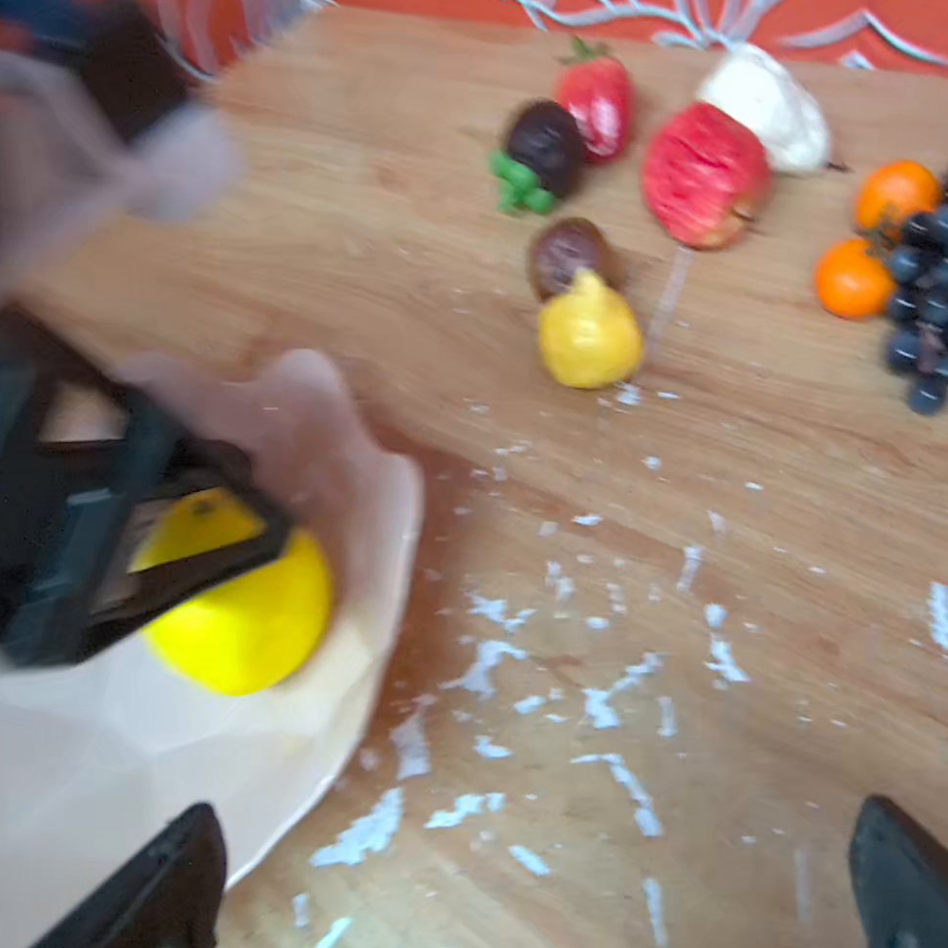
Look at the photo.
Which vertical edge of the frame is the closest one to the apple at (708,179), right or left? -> right
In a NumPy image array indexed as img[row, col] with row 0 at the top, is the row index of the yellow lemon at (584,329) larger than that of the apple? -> yes
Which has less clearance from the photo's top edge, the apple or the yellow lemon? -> the apple
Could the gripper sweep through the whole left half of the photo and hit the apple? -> no
